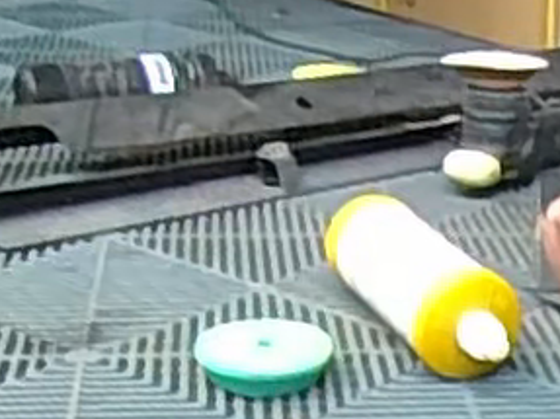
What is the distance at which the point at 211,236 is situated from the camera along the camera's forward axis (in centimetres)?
130.9

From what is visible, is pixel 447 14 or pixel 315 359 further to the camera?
pixel 447 14

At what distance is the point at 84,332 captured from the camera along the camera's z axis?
1.10 meters

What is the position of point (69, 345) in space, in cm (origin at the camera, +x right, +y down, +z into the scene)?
(-15.7, 10.3, 107.4)

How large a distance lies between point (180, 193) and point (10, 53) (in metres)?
0.67

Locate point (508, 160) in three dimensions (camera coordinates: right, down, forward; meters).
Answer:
(0.232, -0.050, 1.428)

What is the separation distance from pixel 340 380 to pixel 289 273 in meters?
0.22

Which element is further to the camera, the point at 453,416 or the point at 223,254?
the point at 223,254

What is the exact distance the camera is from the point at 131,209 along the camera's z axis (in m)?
1.36

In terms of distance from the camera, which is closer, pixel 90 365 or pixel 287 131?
pixel 90 365

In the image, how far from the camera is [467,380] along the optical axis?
3.293 ft

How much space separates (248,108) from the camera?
1.57 metres

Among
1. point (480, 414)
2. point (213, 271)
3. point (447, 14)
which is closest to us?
point (480, 414)

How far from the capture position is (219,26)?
7.173 feet

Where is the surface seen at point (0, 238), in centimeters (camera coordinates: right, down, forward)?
(-24.6, 2.7, 128.2)

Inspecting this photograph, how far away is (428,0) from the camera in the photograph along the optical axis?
2.27 meters

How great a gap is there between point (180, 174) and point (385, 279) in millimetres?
409

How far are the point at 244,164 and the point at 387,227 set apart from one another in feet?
1.21

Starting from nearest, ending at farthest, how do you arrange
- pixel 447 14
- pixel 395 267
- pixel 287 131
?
1. pixel 395 267
2. pixel 287 131
3. pixel 447 14

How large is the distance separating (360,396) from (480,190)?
1.563 feet

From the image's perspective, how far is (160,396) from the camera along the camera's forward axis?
1.00m

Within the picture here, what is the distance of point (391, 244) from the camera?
110.6 centimetres

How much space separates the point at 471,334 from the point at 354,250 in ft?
0.63
